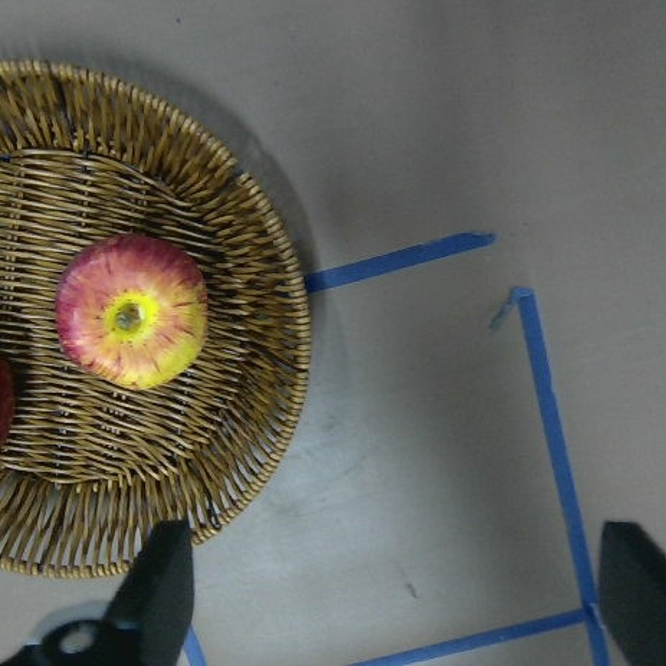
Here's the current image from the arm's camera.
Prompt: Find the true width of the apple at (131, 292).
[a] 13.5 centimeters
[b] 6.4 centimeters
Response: [b] 6.4 centimeters

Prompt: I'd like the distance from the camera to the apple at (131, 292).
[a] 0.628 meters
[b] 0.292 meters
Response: [b] 0.292 meters

